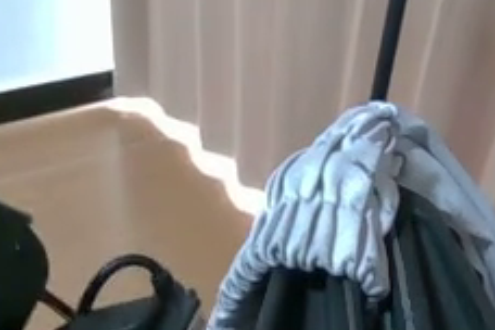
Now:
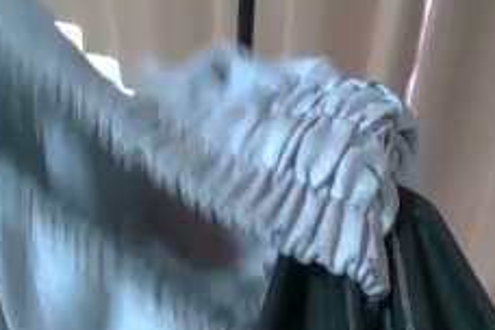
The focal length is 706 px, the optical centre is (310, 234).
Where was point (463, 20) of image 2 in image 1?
out of view
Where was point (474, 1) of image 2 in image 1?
out of view
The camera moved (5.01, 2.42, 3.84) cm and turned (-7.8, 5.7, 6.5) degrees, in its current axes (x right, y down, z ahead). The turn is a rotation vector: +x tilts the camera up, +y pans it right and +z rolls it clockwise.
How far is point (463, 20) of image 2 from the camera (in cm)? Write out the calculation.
Match in image 1: out of view, so can't triangulate
Estimated depth ≈ 81.8 cm
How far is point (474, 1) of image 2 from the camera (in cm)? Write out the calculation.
Match in image 1: out of view, so can't triangulate
Estimated depth ≈ 79.2 cm
